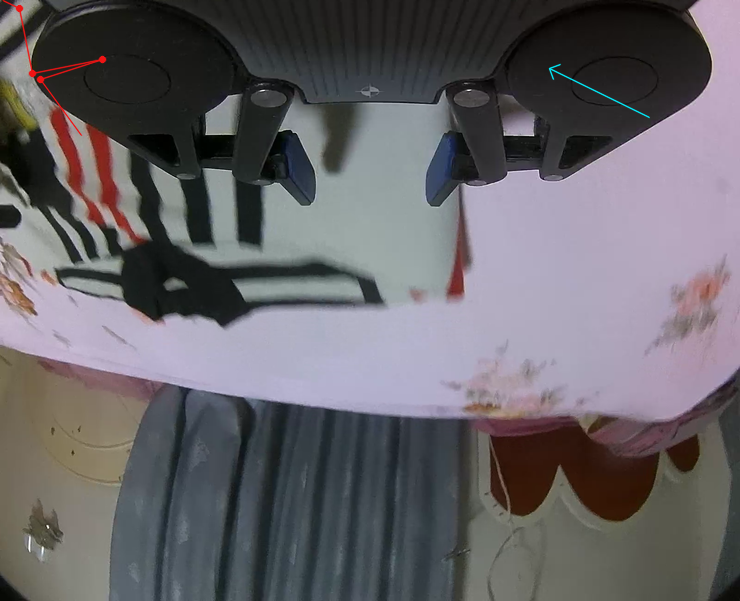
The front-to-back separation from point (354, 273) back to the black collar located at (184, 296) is 5 cm.
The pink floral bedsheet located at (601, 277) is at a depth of 22 cm.
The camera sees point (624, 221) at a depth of 18 cm.
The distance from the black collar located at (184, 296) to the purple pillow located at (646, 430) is 142 cm.
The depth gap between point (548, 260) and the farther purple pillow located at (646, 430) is 64 cm.
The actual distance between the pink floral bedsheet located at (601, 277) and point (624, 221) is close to 6 cm.
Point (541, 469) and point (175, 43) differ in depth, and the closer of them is point (175, 43).
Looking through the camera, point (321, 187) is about 20 cm away.
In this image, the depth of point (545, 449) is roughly 128 cm.
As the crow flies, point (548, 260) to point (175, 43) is 24 cm.
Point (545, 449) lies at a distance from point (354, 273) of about 154 cm.
